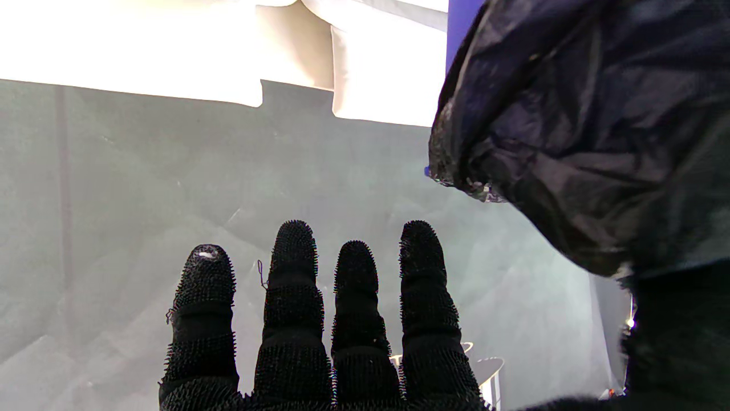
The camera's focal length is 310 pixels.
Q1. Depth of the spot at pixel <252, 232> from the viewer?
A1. 46.0 centimeters

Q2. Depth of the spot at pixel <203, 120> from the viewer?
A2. 42.5 centimeters

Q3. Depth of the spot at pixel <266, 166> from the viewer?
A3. 46.9 centimeters

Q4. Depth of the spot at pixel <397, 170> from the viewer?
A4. 59.6 centimeters

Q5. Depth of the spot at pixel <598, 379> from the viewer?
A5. 108.4 centimeters

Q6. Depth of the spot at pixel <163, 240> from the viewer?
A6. 40.4 centimeters

